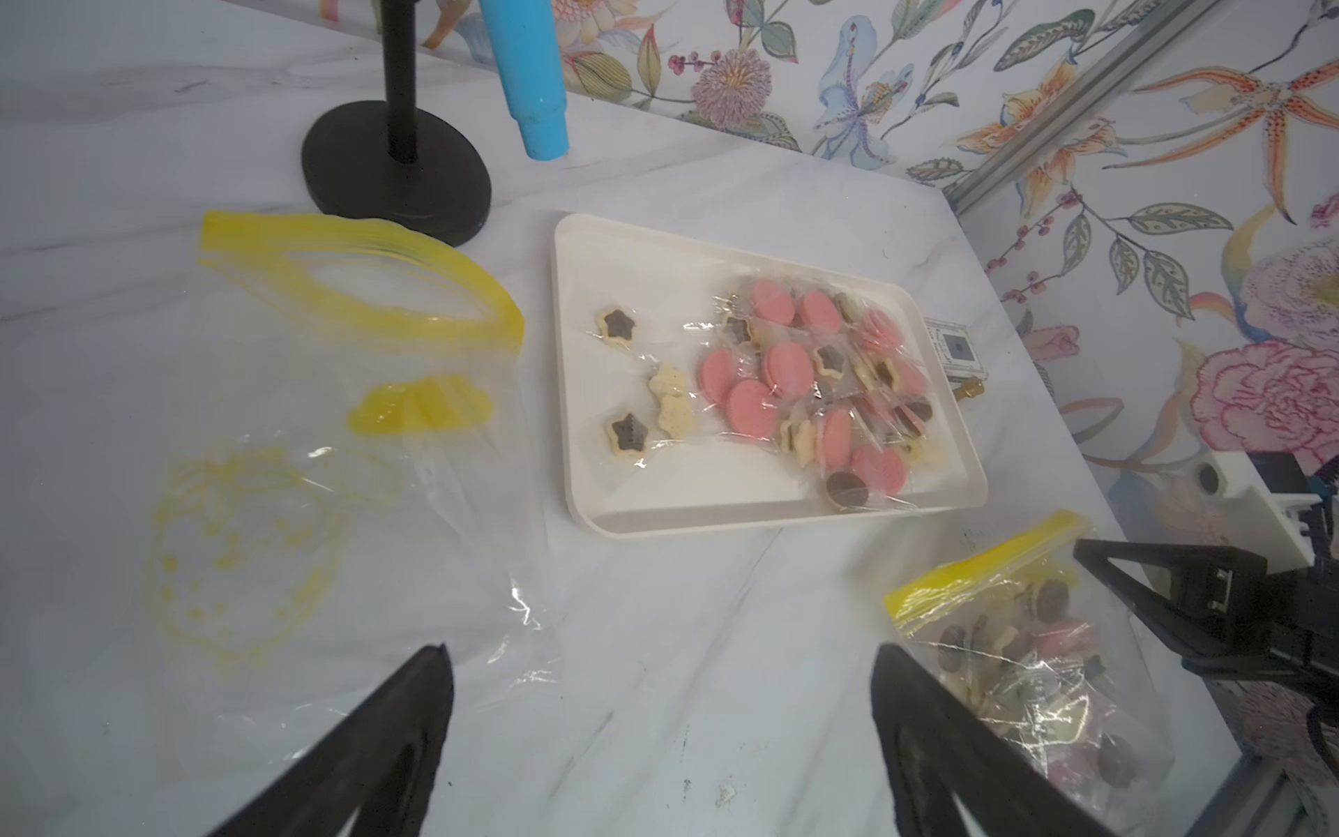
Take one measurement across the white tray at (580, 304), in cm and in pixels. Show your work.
Physical size ≈ 22.6 cm
Edges: (760, 255), (777, 523)
Size in the image = √((777 − 760)² + (523 − 255)²) = 269 px
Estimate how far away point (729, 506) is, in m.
0.323
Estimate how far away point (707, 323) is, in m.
0.376
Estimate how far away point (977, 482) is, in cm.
43.2
